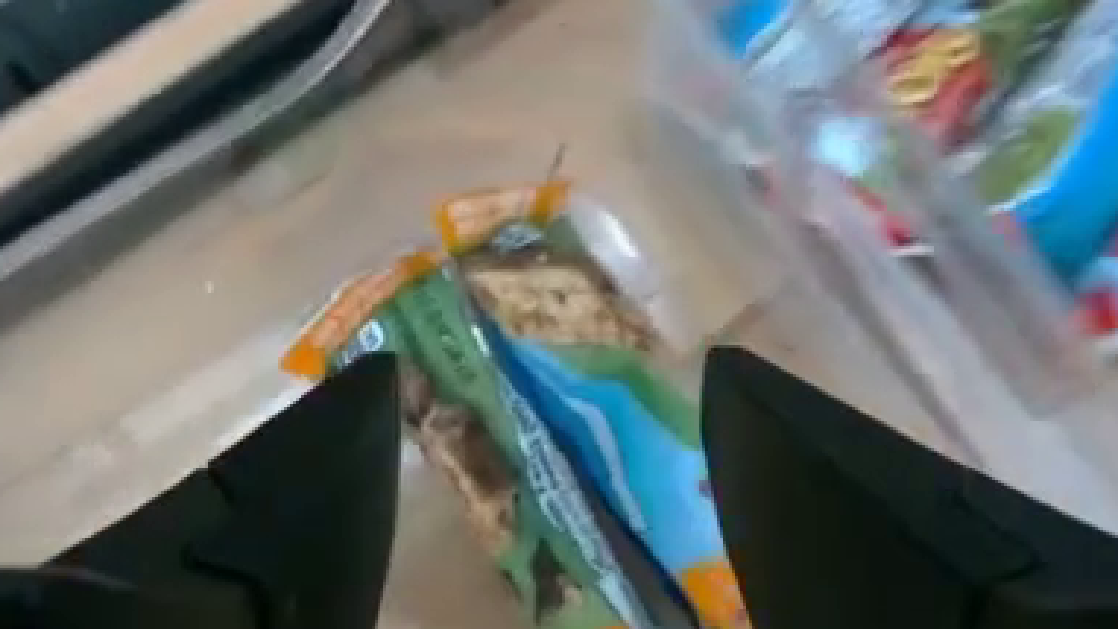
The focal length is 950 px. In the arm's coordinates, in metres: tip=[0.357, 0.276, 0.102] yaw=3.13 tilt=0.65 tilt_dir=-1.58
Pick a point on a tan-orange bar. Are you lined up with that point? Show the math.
Tan-orange bar: pixel (537, 413)
Going straight down, the gripper lands at: (525, 447)
Error right in the image ≈ 0.003 m
Error up in the image ≈ 0.006 m
Image right, in the arm's axes = (cos(yaw), sin(yaw)) = (cos(3.13), sin(3.13)) = (-1.000, 0.012)
Image up, in the arm's axes = (-sin(yaw), cos(yaw)) = (-0.012, -1.000)
Move = error right * image right + error up * image up = 0.003 * (-1.000, 0.012) + 0.006 * (-0.012, -1.000) = (-0.003, -0.006) m
Goal = tip + move = (0.357, 0.276) + (-0.003, -0.006) = (0.354, 0.270) m
Length of the move = sqrt((-0.003)^2 + (-0.006)^2) = 0.007 m
Lined up (within 0.02 m)? 0.007 < 0.02, so yes
